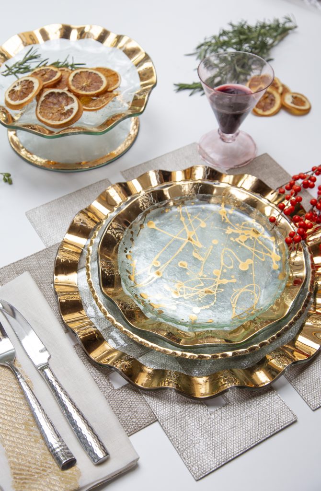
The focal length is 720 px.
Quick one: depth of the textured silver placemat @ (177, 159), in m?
1.009
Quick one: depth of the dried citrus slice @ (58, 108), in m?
0.947
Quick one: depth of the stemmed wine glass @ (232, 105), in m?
0.951
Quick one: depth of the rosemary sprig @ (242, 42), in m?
1.139
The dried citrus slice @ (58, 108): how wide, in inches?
2.3
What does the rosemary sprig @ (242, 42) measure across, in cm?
8.3
